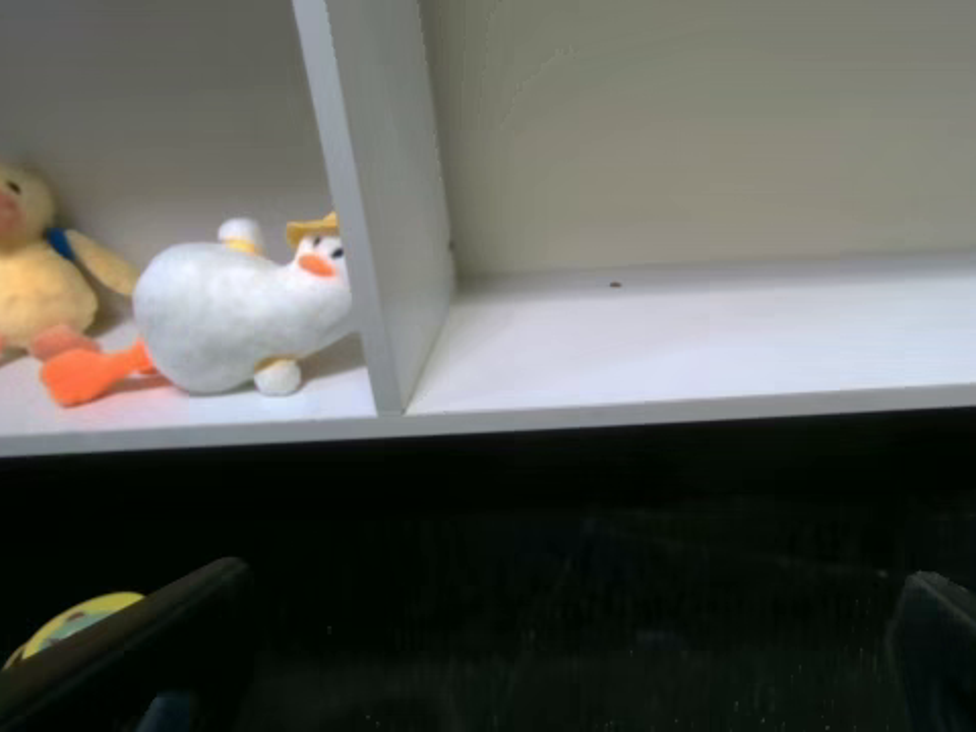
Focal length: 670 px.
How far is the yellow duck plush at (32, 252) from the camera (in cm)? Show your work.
True span ≈ 10.8 cm
Endpoints: (32, 173), (32, 354)
Span in the image = 354 - 173 = 181 px
Depth = focal length · true span / span in the image = 670 · 10.8 / 181 = 40.0 cm
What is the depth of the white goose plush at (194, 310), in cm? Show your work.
True span ≈ 7.4 cm
Endpoints: (191, 245), (200, 393)
Span in the image = √((200 - 191)² + (393 - 245)²) = 148 px
Depth = focal length · true span / span in the image = 670 · 7.4 / 148 = 33.5 cm
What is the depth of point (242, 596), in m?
0.090
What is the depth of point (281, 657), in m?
0.305
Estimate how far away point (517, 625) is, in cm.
31.3
